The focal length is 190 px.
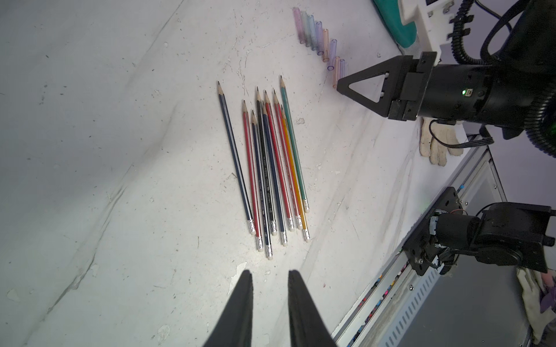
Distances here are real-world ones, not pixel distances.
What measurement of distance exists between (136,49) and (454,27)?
35.1 centimetres

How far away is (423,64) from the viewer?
203 millimetres

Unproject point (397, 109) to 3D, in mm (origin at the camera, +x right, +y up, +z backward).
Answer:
(144, 67, -227)

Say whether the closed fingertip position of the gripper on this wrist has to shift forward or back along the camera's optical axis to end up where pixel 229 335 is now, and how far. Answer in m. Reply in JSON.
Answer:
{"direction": "back", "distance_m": 0.043}

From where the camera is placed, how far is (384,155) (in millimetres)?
365

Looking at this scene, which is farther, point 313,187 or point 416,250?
point 416,250

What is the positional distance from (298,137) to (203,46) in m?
0.165

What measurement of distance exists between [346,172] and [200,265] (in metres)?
0.249

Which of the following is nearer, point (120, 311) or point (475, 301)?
point (120, 311)

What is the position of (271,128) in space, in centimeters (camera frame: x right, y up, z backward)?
(-0.3, 5.5, -26.9)

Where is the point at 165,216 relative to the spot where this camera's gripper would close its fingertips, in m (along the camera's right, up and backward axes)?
(-0.120, 0.003, -0.121)

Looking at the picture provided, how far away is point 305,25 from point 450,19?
0.178 meters

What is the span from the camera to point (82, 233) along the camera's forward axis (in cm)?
18.8

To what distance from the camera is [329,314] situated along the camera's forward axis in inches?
11.69

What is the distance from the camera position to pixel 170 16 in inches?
9.00

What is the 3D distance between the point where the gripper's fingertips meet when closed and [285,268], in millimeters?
192

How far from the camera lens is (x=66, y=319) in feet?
0.592

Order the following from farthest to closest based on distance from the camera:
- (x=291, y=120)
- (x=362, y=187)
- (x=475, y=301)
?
(x=475, y=301)
(x=362, y=187)
(x=291, y=120)

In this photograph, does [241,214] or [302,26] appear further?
[302,26]

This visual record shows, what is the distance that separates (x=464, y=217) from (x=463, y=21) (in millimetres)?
315

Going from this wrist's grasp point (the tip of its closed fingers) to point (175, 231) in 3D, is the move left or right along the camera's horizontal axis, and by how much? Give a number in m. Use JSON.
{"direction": "left", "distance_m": 0.110}

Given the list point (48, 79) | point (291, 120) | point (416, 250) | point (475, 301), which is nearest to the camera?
point (48, 79)

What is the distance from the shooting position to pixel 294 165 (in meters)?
0.280

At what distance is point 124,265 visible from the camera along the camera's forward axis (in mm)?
200

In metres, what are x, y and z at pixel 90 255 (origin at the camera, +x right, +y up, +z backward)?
(-0.178, -0.077, -0.189)

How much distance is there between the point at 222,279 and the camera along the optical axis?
23.7 cm

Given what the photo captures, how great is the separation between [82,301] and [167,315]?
3.06 inches
